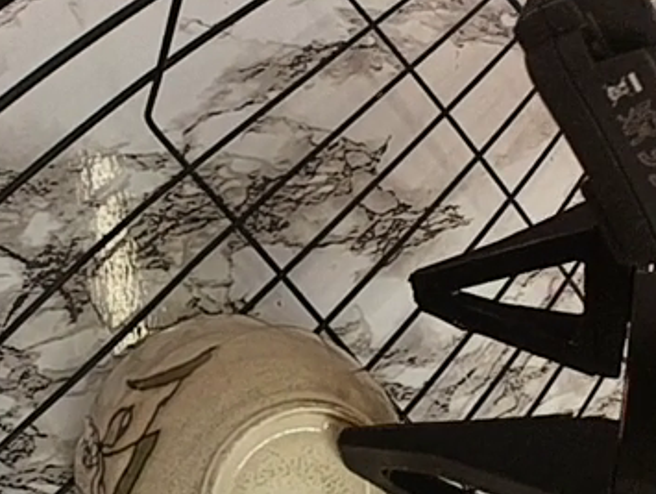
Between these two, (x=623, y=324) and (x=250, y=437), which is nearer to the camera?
(x=250, y=437)

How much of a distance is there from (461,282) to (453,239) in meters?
0.104

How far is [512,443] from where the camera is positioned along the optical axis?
0.423 feet

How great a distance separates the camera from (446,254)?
11.85 inches

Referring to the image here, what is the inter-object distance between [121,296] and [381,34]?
0.186 metres

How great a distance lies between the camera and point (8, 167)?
0.728ft

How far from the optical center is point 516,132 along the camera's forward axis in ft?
1.108

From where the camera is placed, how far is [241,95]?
270mm

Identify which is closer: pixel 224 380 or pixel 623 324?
pixel 224 380

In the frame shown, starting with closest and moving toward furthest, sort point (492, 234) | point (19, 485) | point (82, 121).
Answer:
point (19, 485)
point (82, 121)
point (492, 234)

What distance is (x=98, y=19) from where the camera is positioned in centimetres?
24.9

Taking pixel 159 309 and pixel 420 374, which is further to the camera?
pixel 420 374

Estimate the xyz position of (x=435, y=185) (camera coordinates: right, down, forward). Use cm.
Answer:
(5.3, -3.0, 30.6)

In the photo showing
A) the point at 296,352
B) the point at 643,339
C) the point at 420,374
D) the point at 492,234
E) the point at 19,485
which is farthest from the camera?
the point at 492,234

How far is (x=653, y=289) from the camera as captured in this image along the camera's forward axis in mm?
142

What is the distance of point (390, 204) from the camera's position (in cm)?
29.2

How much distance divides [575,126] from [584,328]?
0.111m

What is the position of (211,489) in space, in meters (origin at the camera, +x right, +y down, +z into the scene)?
(-0.029, 0.063, 0.152)

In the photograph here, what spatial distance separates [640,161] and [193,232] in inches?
7.29

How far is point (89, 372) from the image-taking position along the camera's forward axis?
22.2 centimetres

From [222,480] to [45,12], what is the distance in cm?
20.8

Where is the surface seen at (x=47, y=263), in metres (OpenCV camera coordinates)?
(-0.107, 0.006, 0.223)

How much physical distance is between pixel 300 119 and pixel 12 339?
0.514 feet
